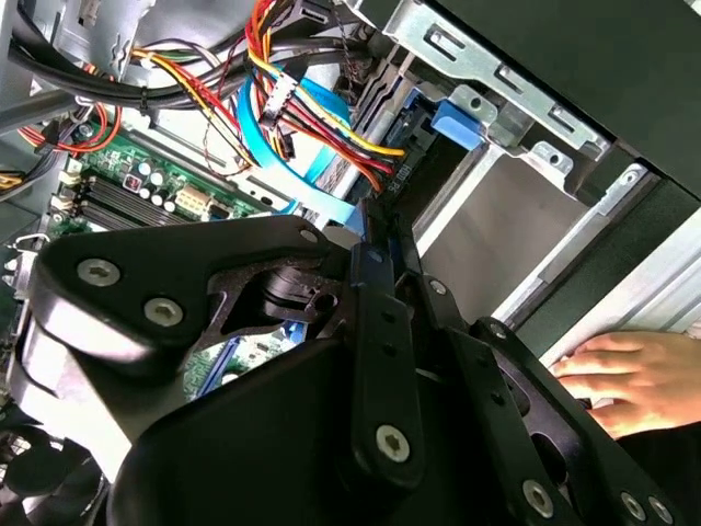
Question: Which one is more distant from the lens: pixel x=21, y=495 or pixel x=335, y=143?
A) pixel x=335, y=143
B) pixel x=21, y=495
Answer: B

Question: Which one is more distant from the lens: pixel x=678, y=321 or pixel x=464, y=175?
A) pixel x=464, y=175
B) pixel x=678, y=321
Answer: B

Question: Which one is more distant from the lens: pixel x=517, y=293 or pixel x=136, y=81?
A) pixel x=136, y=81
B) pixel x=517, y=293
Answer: A

